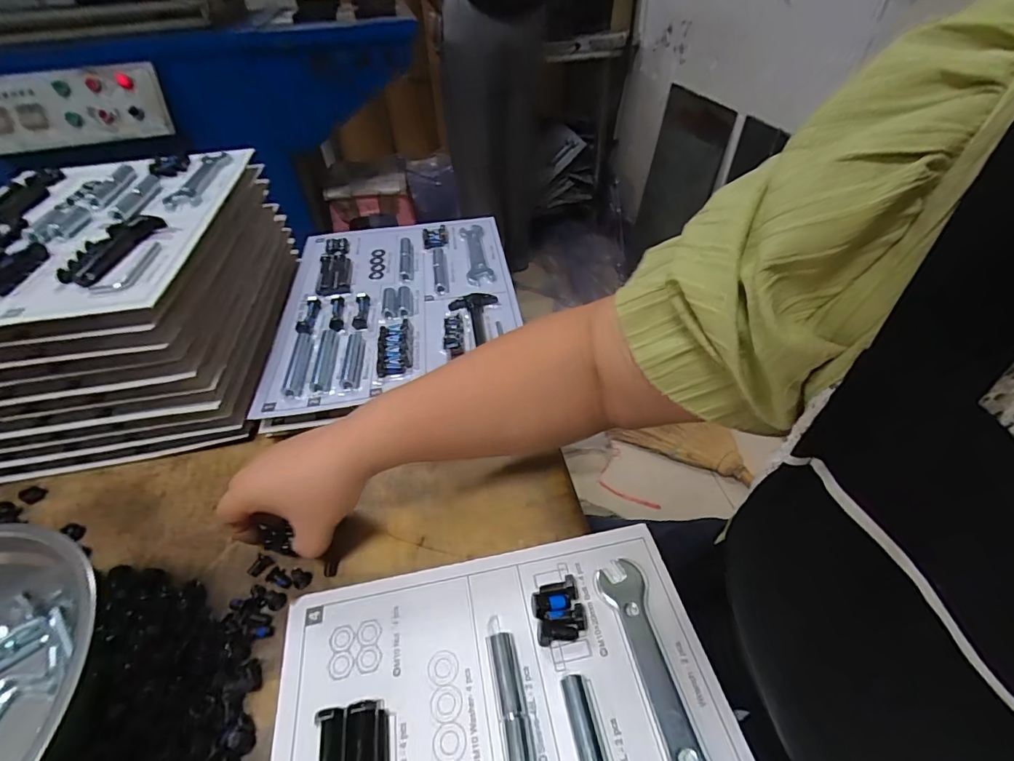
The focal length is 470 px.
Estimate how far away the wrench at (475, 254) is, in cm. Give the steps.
Opposite edges: (468, 227), (482, 284)
Real size across the view ≈ 7.9 cm
Size in the image = √((482 - 468)² + (284 - 227)²) = 59 px
Depth = focal length · real size / size in the image = 470 · 7.9 / 59 = 62.9 cm
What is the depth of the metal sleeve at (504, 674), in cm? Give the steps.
Opposite edges: (499, 632), (514, 715)
Real size across the view ≈ 5.5 cm
Size in the image = √((514 - 499)² + (715 - 632)²) = 84 px
Depth = focal length · real size / size in the image = 470 · 5.5 / 84 = 30.8 cm
